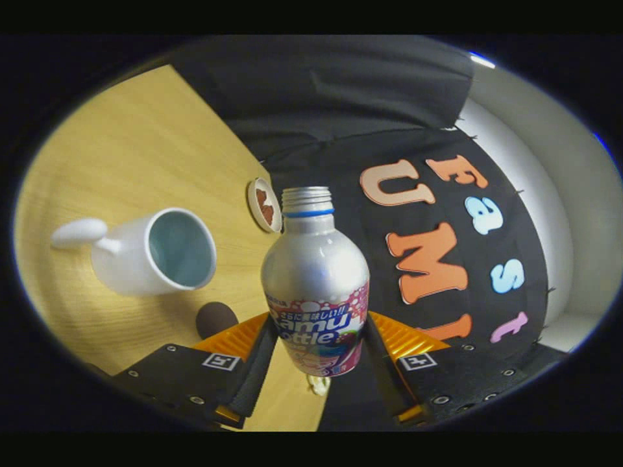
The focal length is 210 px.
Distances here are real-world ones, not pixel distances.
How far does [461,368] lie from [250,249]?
52.4 cm

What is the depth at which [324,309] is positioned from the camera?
0.104 metres

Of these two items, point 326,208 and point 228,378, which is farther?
point 326,208

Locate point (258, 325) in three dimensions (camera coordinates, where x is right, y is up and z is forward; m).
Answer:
(-0.034, -0.067, 0.122)

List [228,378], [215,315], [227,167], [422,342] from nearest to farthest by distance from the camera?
[228,378], [422,342], [215,315], [227,167]

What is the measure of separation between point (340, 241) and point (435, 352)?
8.4 centimetres

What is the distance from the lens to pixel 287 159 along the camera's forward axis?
2.893 ft

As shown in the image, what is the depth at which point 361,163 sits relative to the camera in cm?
84.4

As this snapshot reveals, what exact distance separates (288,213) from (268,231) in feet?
1.778

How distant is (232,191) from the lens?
476mm

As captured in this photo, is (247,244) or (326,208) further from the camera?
(247,244)

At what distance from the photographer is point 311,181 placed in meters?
0.877

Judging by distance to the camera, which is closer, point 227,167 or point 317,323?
point 317,323

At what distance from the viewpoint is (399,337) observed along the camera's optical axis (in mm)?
98

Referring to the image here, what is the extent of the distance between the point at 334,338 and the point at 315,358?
0.085ft

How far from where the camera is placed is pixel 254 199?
0.543 m

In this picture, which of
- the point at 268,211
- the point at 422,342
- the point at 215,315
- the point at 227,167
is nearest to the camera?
the point at 422,342

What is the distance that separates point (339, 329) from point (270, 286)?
49 millimetres

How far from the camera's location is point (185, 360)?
0.066m

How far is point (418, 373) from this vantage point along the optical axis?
5.9cm

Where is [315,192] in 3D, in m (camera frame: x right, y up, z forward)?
(0.002, 0.024, 0.109)

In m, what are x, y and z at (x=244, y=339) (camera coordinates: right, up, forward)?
(-0.039, -0.068, 0.102)

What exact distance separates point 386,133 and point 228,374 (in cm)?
107.2
